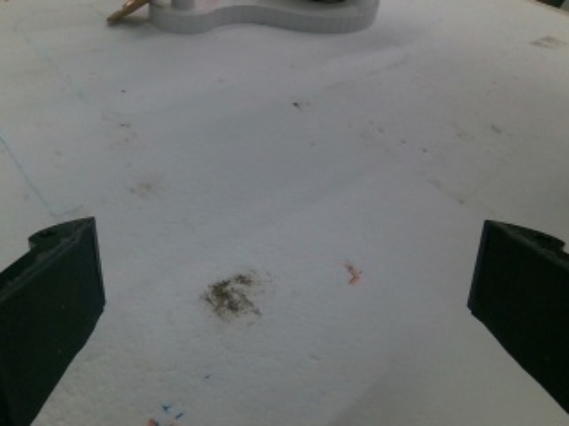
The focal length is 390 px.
depth of point (180, 139)
Reply in plain English.
=> Approximately 0.217 m.
depth from camera for point (223, 347)
Reply in plain English.
=> Close to 0.139 m.
Between point (162, 98) and point (372, 398), what's closest to the camera? Reply in plain English.
=> Going with point (372, 398).
please estimate depth for point (175, 219)
Reply in plain English.
=> The depth is 0.175 m.
Point (16, 18) and point (319, 155): which is further from the camera? Reply in plain English.
=> Farther: point (16, 18)
So how far is point (180, 139) from point (16, 18)? Reply in plain English.
=> Best guess: 0.202 m.
How long would a straight line from point (175, 219) to point (319, 155) be? Reply in plain English.
=> I get 0.098 m.
Estimate the real-world distance between point (372, 398) and point (223, 347). Reply in plain English.
=> ~0.055 m
